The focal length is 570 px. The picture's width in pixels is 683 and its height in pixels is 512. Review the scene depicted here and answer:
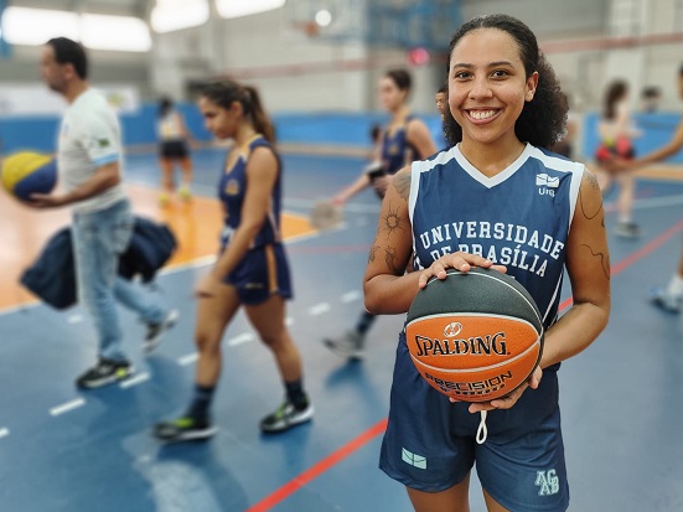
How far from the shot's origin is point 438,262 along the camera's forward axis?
51.2 inches

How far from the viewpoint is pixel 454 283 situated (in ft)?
4.20

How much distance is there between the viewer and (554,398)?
1498mm

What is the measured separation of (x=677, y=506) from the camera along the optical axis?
8.36ft

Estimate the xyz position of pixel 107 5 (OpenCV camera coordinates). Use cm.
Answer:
(-902, -964, 2213)

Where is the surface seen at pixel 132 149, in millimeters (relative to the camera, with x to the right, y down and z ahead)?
(-7602, -3870, 20845)

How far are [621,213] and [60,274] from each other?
21.5 feet

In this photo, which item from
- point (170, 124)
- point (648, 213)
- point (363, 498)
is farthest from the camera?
point (170, 124)

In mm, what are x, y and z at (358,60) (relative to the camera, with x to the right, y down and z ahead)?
(573, -6440, 18775)

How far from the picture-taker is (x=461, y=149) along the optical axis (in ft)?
4.74

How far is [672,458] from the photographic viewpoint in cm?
289

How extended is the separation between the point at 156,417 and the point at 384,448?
2231mm

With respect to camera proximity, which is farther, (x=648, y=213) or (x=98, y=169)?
(x=648, y=213)

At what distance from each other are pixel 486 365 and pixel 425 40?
1813cm

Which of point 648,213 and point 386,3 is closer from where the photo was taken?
point 648,213

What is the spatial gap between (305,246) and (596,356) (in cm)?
413

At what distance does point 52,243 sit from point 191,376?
4.29 feet

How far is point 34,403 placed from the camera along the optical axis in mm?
3628

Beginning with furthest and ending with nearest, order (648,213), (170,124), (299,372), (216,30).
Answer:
1. (216,30)
2. (170,124)
3. (648,213)
4. (299,372)

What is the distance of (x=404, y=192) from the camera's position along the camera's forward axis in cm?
148

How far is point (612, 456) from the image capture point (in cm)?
291

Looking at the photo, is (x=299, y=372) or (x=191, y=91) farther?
(x=191, y=91)

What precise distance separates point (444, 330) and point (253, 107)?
2055 millimetres
